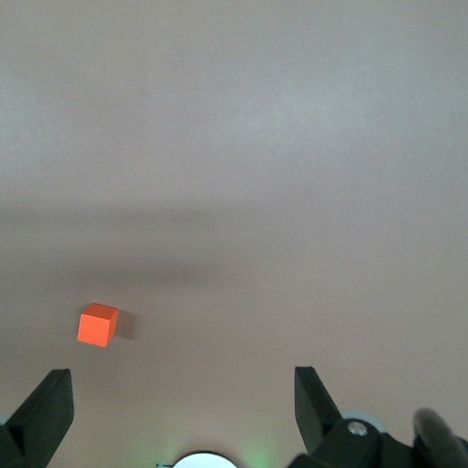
> If the gripper fingers can only open to 0.1 m, is the orange-red cube at column 99, row 319 too wide to fit between them? Answer in JSON.
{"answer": false}
> Say right or left: which way should the orange-red cube at column 99, row 319 move to be centred horizontally in this photo? Answer in JSON.
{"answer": "right"}
